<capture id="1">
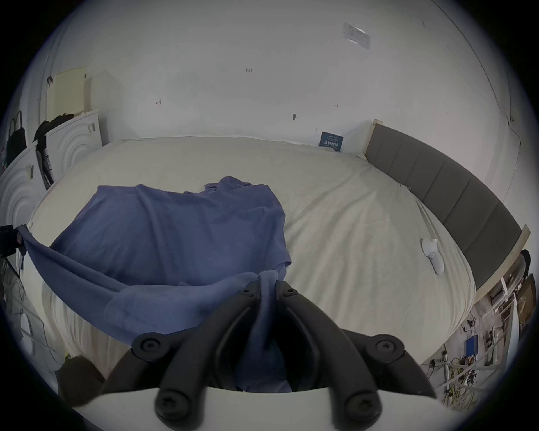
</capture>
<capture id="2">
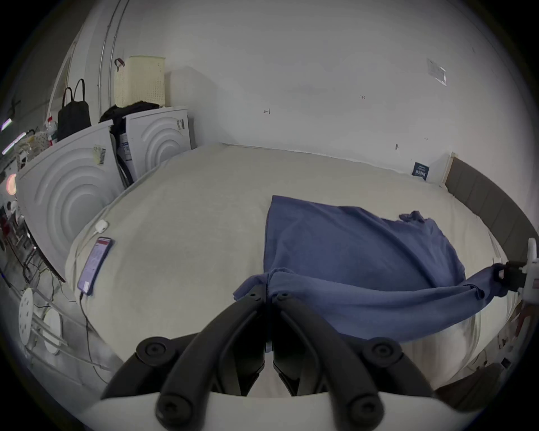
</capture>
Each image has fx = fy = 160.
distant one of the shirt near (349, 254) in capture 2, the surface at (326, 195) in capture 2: surface at (326, 195) in capture 2
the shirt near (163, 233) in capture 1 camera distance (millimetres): 257
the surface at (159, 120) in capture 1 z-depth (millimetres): 844
